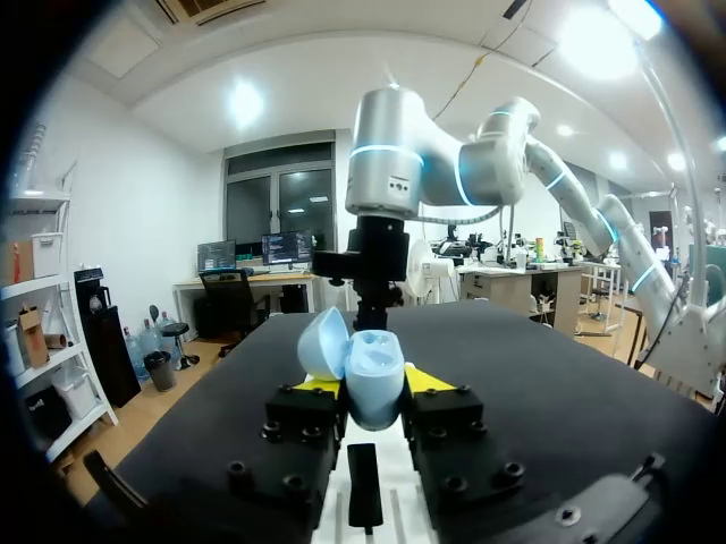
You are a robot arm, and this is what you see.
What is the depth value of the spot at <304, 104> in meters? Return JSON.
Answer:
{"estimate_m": 1.92}
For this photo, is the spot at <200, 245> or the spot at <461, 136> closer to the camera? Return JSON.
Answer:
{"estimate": "spot at <200, 245>"}
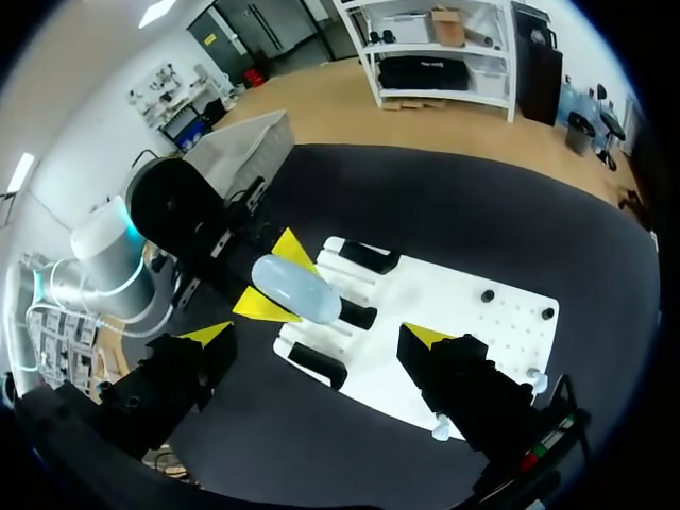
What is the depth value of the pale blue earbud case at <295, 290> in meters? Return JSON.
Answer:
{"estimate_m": 0.11}
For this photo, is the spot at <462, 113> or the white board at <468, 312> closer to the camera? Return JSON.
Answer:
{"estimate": "white board at <468, 312>"}
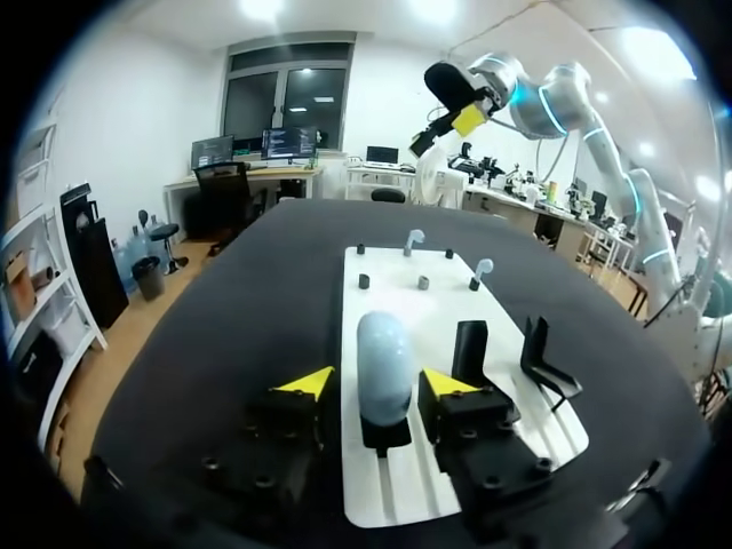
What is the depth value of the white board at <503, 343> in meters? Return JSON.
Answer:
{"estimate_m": 0.17}
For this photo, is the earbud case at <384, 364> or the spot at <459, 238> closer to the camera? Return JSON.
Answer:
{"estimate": "earbud case at <384, 364>"}
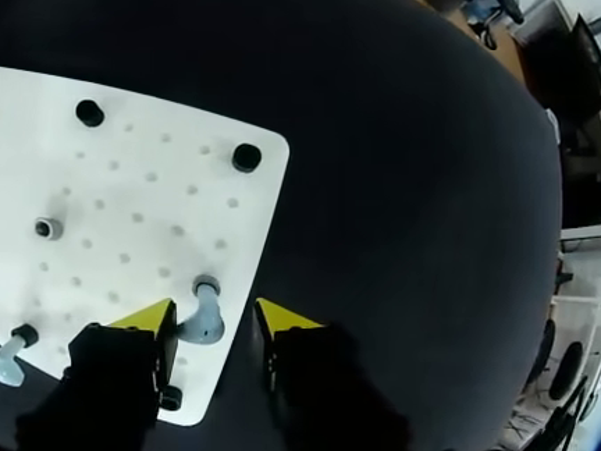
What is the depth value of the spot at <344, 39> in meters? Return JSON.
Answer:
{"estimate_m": 0.17}
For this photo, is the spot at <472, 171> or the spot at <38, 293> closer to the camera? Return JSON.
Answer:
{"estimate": "spot at <38, 293>"}
